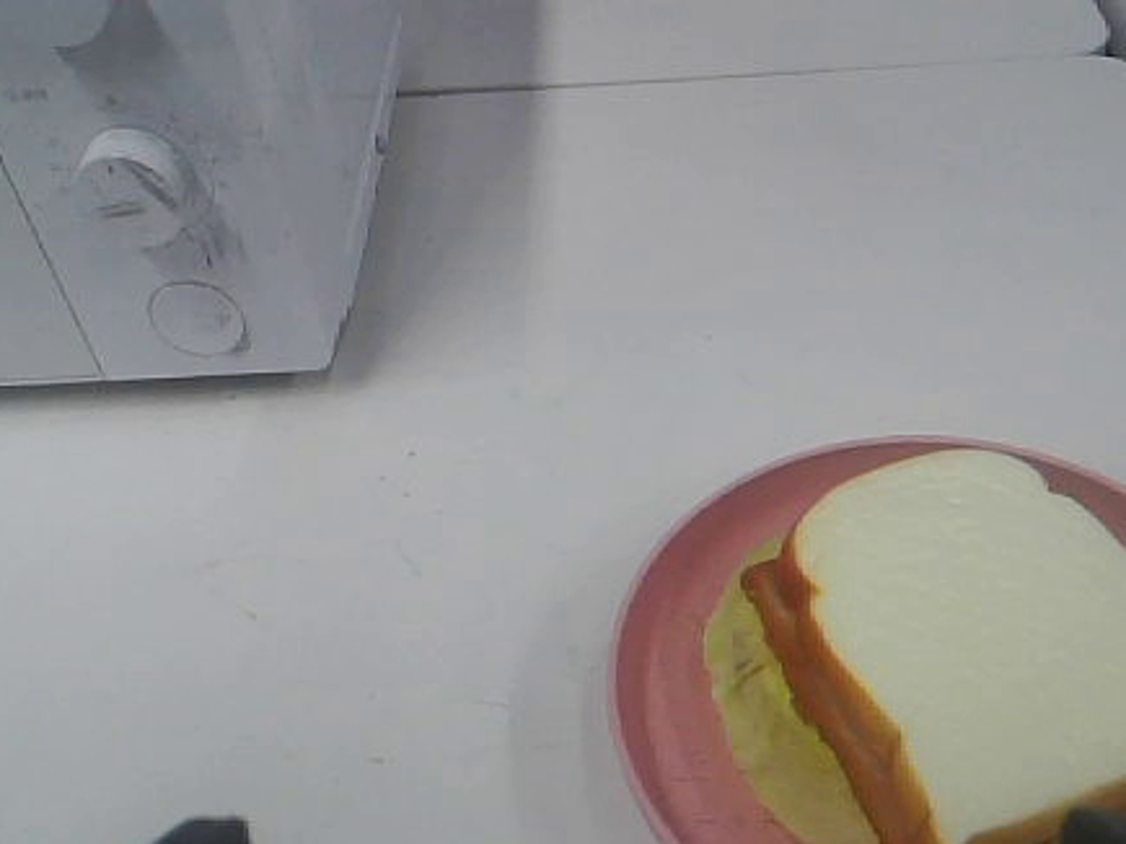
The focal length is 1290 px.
Operator: Suppose the robot spins its wrist half a turn around the camera's viewing axis. Would the round button at (198, 317) then appear left or right of the sandwich?
Robot: right
Operator: Suppose something hits the round button at (198, 317) on the side next to the sandwich. Does the round button at (198, 317) move right or left in the image?
Robot: left
